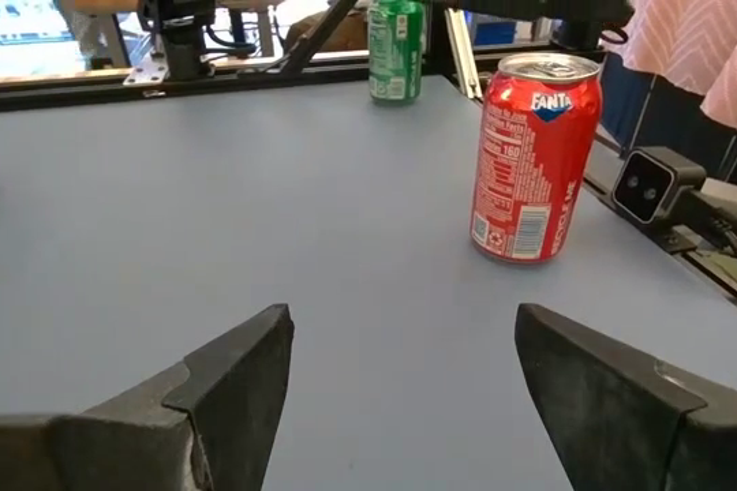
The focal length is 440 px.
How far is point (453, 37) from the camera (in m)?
0.613
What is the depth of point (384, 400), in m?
0.221
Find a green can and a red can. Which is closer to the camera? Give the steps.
Green can: at (403, 55), depth ≈ 52.0 cm
Red can: at (542, 100), depth ≈ 23.8 cm
Comparison: 23.8 < 52.0
Answer: red can
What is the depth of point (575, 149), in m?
0.254
